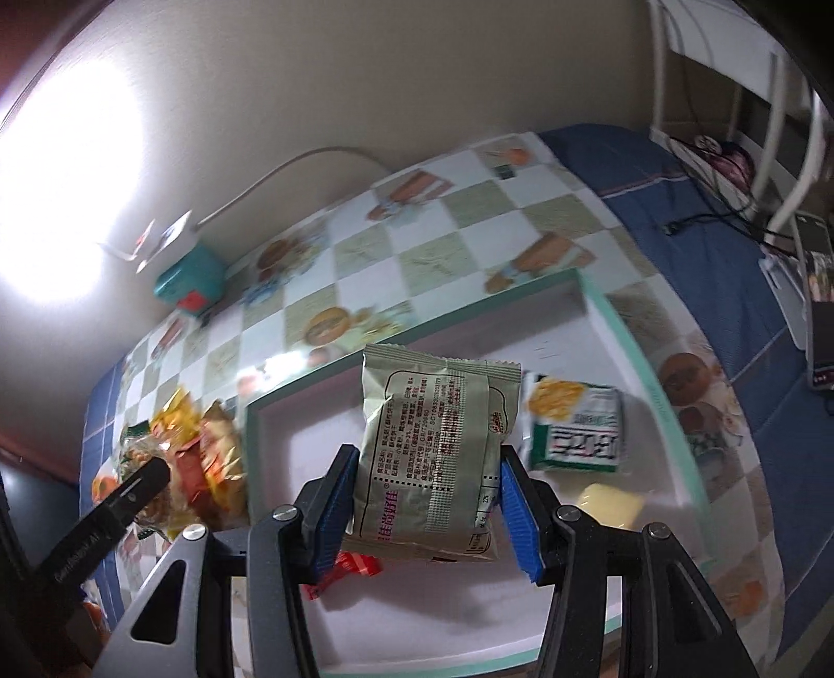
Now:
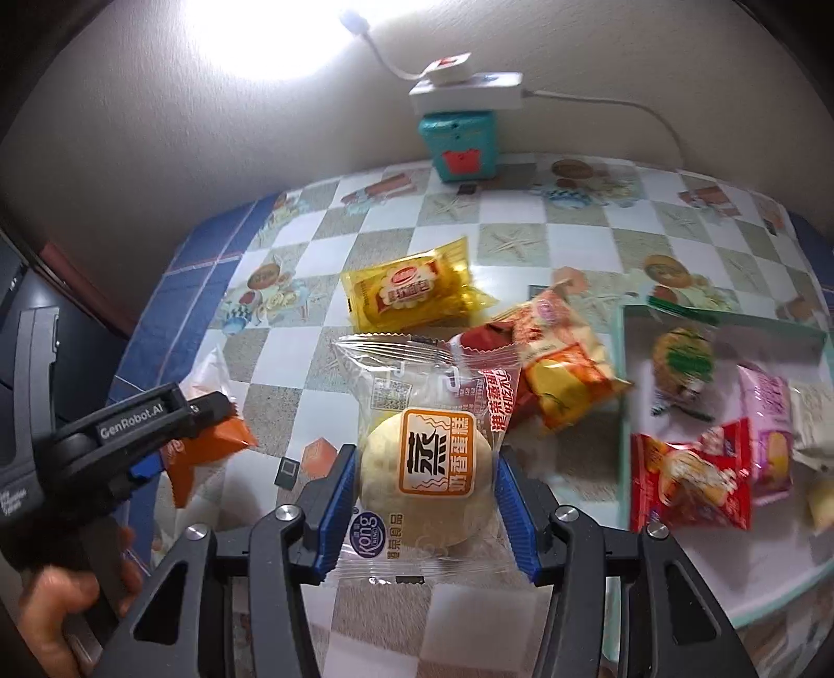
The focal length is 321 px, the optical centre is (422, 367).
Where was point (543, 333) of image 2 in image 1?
[206, 450]
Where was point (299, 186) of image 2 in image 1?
[132, 347]
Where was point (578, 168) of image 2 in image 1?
[276, 250]
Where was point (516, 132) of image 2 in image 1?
[229, 244]
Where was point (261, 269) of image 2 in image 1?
[123, 430]
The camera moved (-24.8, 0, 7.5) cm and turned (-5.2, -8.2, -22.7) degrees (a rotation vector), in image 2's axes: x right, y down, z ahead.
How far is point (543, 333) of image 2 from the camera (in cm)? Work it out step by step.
In image 1: (206, 450)
Lens distortion: too large to triangulate
Depth ≈ 19.2 cm
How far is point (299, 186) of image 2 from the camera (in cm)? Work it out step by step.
In image 1: (132, 347)
Lens distortion: too large to triangulate
Depth ≈ 43.0 cm
